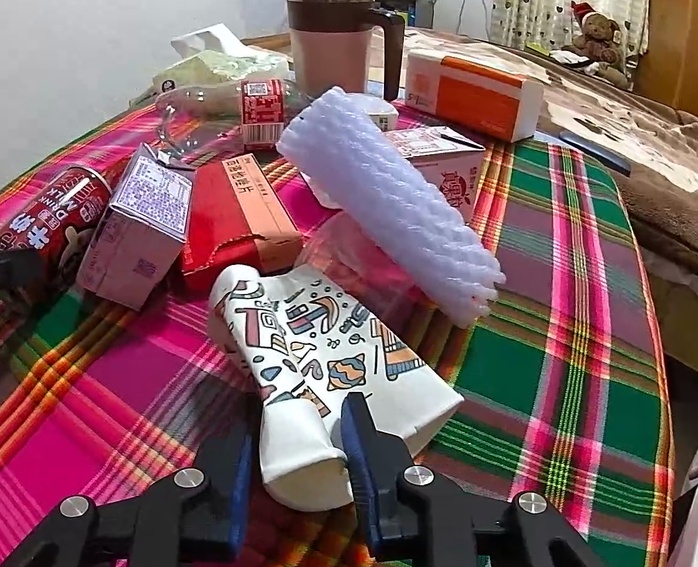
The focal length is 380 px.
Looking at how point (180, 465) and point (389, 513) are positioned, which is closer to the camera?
point (389, 513)

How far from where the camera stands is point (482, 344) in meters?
0.162

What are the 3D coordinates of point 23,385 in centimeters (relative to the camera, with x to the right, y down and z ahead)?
(-15.2, 4.6, 12.6)

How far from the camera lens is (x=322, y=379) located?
0.116m

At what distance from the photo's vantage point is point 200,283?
0.170 metres

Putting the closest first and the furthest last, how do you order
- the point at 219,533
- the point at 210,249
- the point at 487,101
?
the point at 219,533
the point at 210,249
the point at 487,101

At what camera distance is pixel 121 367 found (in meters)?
0.141

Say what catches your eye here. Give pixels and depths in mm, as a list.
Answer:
- crushed paper cup (306, 372): 116 mm

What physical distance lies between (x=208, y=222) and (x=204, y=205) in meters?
0.019

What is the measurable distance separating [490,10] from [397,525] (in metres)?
2.765

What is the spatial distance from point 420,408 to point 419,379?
1.1 centimetres

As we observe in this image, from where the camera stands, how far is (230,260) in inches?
6.70

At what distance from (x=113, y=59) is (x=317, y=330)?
59.29 inches

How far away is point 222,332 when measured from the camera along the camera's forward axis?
0.128 m

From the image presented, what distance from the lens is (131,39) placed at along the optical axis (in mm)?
1066

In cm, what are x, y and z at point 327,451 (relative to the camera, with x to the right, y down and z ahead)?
(-0.4, 4.2, 8.9)

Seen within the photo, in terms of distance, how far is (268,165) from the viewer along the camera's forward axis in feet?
0.890

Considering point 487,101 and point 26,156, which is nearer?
point 487,101
